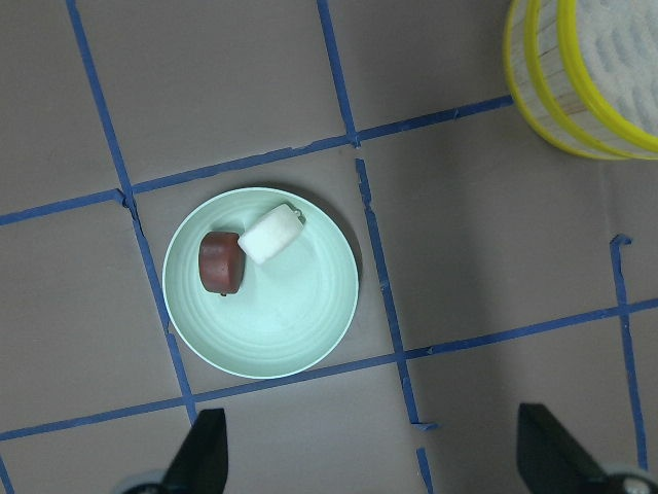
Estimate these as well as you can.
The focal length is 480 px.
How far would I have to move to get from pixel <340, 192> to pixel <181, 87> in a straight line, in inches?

7.5 in

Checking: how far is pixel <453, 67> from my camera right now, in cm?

47.1 cm

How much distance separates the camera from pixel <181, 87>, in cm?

47.9 cm

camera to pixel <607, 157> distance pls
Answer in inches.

17.4 in

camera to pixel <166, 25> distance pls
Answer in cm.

46.9 cm

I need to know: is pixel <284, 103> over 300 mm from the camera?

yep

